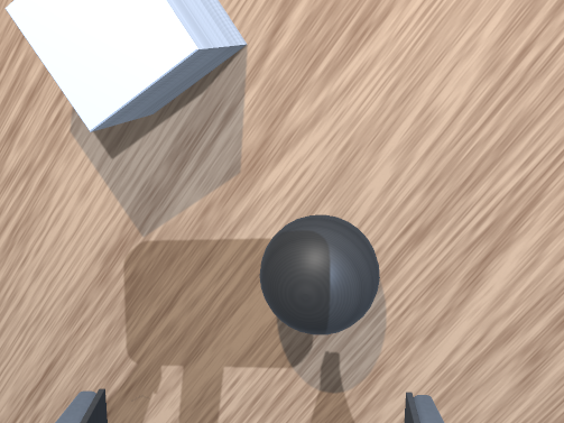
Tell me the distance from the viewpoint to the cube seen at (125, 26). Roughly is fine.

~22 cm

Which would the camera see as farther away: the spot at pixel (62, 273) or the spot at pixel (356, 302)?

the spot at pixel (62, 273)

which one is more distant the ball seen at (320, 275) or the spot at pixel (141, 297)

the spot at pixel (141, 297)

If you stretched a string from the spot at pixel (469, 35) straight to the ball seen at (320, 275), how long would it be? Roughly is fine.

~10 cm

